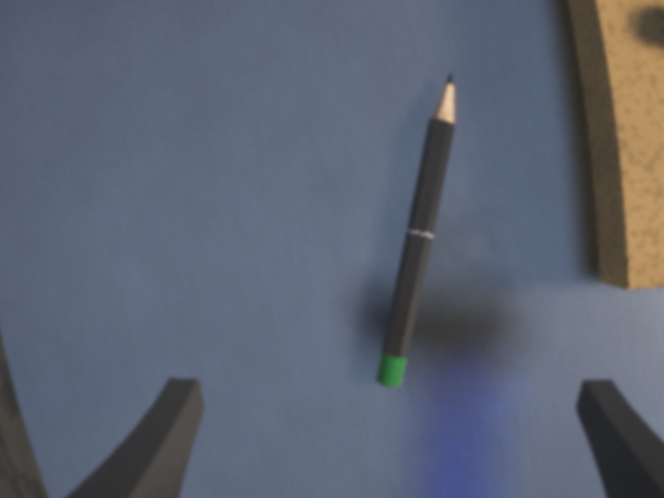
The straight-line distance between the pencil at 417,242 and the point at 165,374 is 122 mm.
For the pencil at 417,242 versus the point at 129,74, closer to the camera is the pencil at 417,242.
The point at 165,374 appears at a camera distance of 228 mm.
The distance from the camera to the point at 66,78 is 236 mm.
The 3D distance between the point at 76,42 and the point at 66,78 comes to 18 mm.
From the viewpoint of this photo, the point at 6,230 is 245 mm away.
